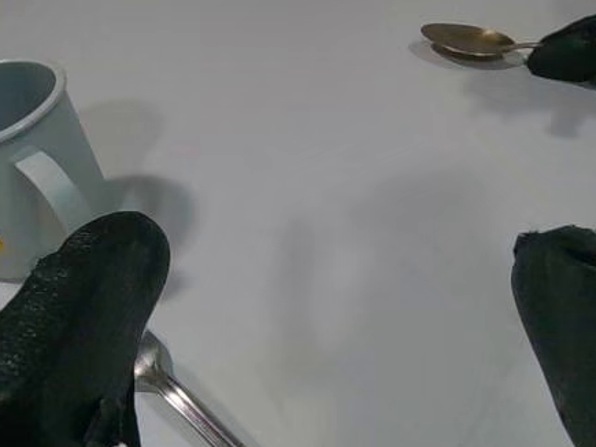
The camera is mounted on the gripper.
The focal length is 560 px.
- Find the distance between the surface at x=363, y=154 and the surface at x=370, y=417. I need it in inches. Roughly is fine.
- 6 inches.
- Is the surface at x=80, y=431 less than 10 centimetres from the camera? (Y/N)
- Y.
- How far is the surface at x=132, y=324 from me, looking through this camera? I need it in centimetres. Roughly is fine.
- 8 centimetres.
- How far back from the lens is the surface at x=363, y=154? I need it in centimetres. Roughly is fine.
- 31 centimetres.
